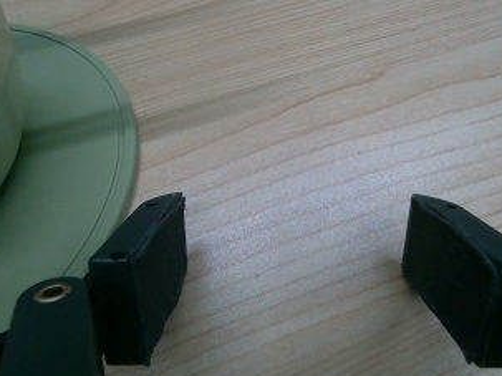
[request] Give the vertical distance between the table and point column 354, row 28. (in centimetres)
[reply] approximately 0.0cm
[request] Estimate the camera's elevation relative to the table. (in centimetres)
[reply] approximately 10.1cm
